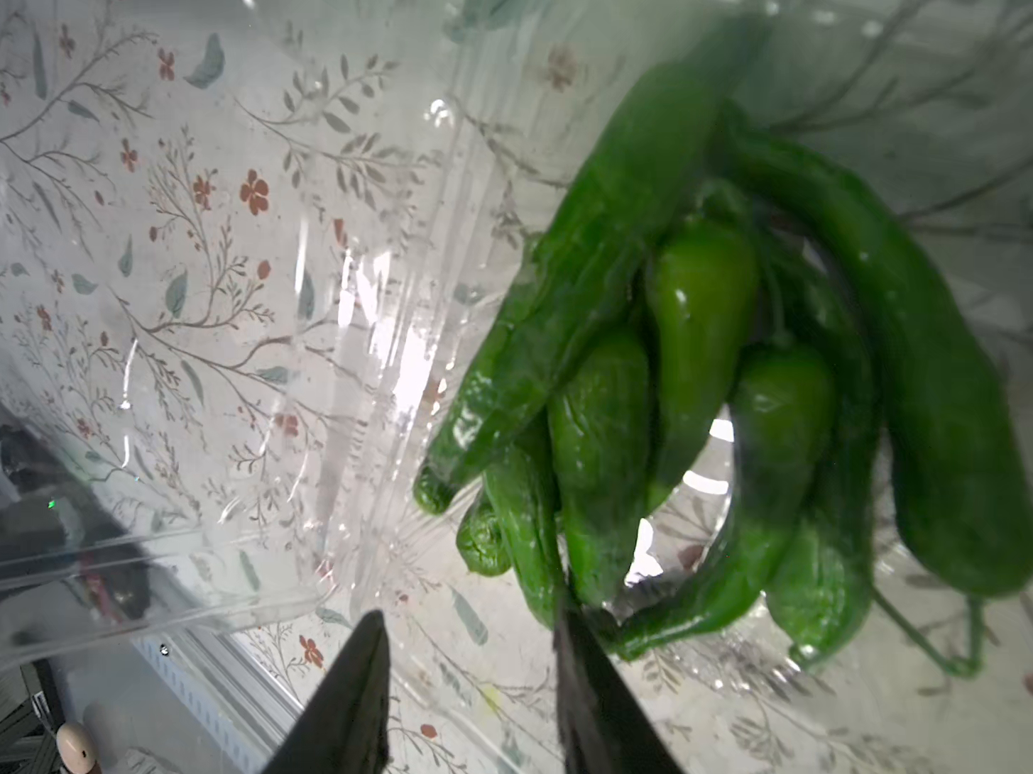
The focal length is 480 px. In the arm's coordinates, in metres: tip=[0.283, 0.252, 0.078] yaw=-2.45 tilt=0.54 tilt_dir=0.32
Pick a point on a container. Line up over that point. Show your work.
Container: pixel (977, 76)
Where the gripper would land: (525, 571)
Gap right in the picture ≈ 0.070 m
Gap up in the picture ≈ 0.100 m
Picture right, in the arm's axes = (cos(yaw), sin(yaw)) = (cos(-2.45), sin(-2.45)) = (-0.770, -0.638)
Picture up, in the arm's axes = (-sin(yaw), cos(yaw)) = (0.638, -0.770)
Move = gap right × picture right + gap up × picture up = 0.070 × (-0.770, -0.638) + 0.100 × (0.638, -0.770) = (0.010, -0.122) m
Goal = tip + move = (0.283, 0.252) + (0.010, -0.122) = (0.293, 0.130) m
Distance to move = √(0.010² + (-0.122)²) = 0.122 m
Lined up before moving (within 0.02 m)? 0.122 ≥ 0.02, so no
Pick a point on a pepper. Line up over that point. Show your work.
Pepper: pixel (783, 401)
Where the gripper would land: (525, 571)
Gap right in the picture ≈ 0.045 m
Gap up in the picture ≈ 0.047 m
Picture right, in the arm's axes = (cos(yaw), sin(yaw)) = (cos(-2.45), sin(-2.45)) = (-0.770, -0.638)
Picture up, in the arm's axes = (-sin(yaw), cos(yaw)) = (0.638, -0.770)
Move = gap right × picture right + gap up × picture up = 0.045 × (-0.770, -0.638) + 0.047 × (0.638, -0.770) = (-0.005, -0.065) m
Goal = tip + move = (0.283, 0.252) + (-0.005, -0.065) = (0.278, 0.187) m
Distance to move = √((-0.005)² + (-0.065)²) = 0.065 m
Lined up before moving (within 0.02 m)? 0.065 ≥ 0.02, so no
